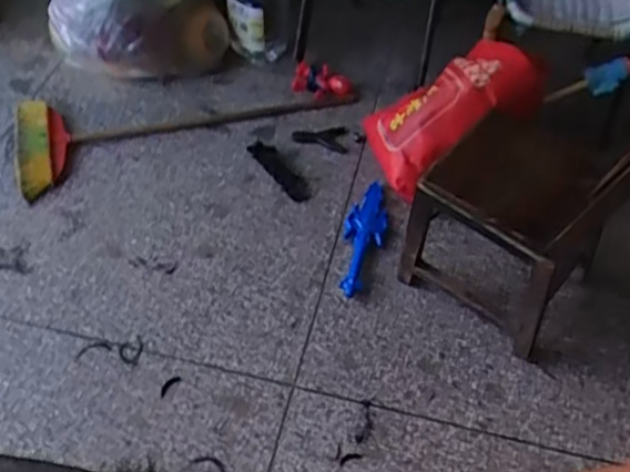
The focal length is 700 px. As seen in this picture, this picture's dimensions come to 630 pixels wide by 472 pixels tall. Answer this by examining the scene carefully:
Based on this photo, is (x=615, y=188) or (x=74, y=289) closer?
(x=615, y=188)

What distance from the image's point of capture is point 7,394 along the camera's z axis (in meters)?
1.383

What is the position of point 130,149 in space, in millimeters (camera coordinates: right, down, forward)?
(-477, -225, 1815)

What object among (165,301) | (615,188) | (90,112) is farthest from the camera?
(90,112)

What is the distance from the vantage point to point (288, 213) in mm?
1703

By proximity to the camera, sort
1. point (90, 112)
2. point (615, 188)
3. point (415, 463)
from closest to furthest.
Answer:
point (615, 188)
point (415, 463)
point (90, 112)

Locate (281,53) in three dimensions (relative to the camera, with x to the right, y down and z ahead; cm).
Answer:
(-9.6, -51.8, 199.5)

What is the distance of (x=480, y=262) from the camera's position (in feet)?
5.269

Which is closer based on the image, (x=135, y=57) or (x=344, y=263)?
(x=344, y=263)

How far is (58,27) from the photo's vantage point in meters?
1.853

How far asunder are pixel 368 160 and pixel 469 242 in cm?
32.1

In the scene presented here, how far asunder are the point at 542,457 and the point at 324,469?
0.414 metres

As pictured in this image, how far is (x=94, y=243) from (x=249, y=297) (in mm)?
387

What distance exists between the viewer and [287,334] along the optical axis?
4.819 ft

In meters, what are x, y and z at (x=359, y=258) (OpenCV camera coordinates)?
(0.101, 0.051, 1.573)

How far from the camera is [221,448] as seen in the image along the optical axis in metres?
1.317

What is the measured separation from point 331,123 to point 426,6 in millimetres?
403

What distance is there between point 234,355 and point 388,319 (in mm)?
334

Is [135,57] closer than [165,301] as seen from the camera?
No

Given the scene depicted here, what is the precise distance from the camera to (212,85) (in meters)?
1.983

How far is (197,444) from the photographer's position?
1323 millimetres

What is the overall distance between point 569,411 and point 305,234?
68.8 cm

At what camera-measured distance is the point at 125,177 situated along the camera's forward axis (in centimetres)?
176.2
